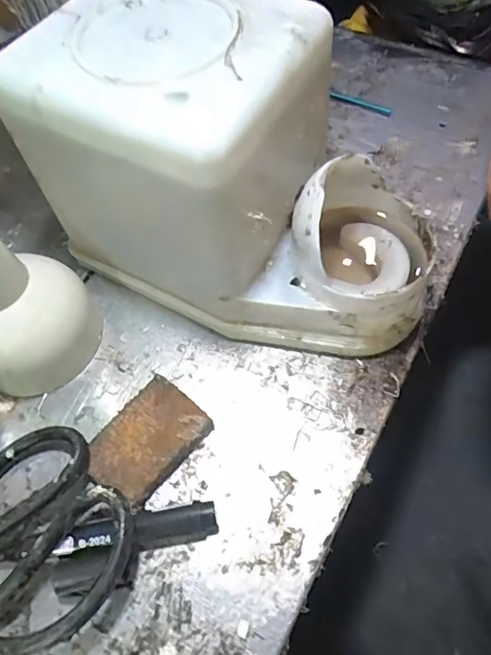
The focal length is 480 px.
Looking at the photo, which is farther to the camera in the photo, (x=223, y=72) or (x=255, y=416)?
(x=255, y=416)

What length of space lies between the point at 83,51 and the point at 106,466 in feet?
0.74

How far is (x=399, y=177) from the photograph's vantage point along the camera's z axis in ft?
1.31

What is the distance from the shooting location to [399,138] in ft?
1.39

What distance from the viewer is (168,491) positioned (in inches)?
11.25

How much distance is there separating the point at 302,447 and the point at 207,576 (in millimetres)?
88

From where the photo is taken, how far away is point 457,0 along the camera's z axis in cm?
45.8

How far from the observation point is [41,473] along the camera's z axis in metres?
0.30

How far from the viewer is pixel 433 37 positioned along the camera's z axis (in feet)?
1.63

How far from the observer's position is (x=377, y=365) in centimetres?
31.8

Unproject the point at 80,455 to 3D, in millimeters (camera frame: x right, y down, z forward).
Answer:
(-94, 73, 279)

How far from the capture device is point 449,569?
0.44 meters

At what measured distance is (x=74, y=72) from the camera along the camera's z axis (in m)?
0.23

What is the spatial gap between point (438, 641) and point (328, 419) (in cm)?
27.0

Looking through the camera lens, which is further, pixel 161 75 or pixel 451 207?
pixel 451 207

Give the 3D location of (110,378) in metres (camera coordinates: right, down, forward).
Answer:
(-0.091, 0.034, 0.324)

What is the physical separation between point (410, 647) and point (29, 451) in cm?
37.2

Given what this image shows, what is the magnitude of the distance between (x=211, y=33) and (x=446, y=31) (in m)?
0.37

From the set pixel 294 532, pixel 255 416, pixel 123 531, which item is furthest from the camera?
pixel 255 416

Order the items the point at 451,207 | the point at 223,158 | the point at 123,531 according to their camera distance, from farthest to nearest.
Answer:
1. the point at 451,207
2. the point at 123,531
3. the point at 223,158

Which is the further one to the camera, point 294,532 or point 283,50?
point 294,532

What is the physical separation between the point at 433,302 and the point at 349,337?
0.08 metres

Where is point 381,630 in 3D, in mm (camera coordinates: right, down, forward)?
(124, 276, 450)
